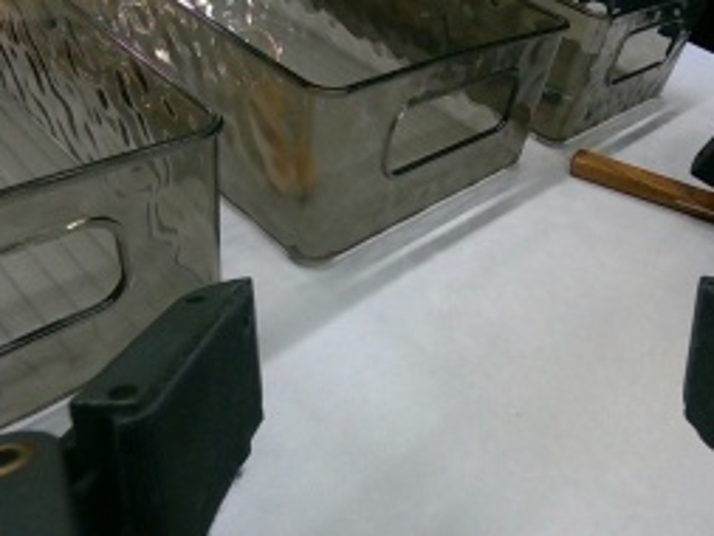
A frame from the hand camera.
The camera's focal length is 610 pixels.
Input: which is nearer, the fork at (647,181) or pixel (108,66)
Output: pixel (108,66)
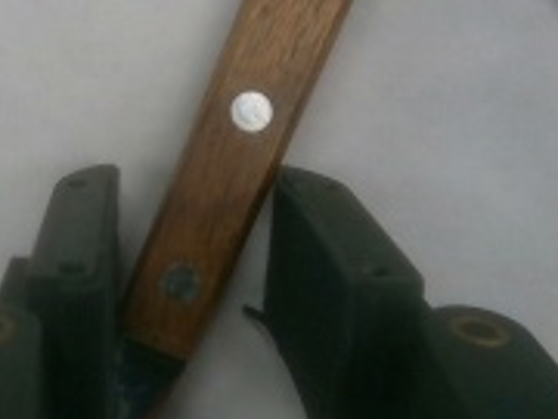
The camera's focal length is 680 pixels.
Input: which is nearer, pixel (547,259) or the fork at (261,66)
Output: the fork at (261,66)
